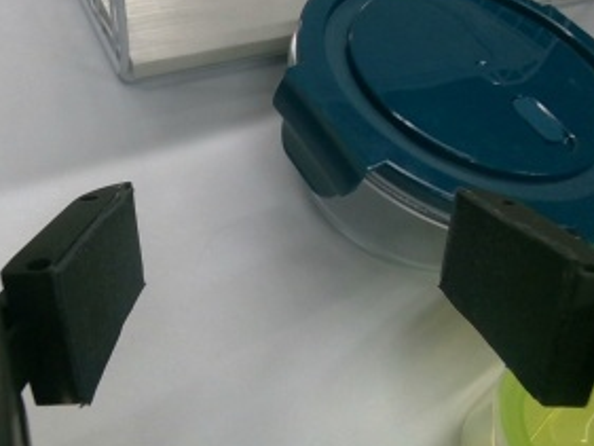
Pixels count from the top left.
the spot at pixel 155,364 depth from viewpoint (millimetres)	161
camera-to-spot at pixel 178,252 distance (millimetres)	186
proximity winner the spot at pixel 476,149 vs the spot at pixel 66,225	spot at pixel 66,225
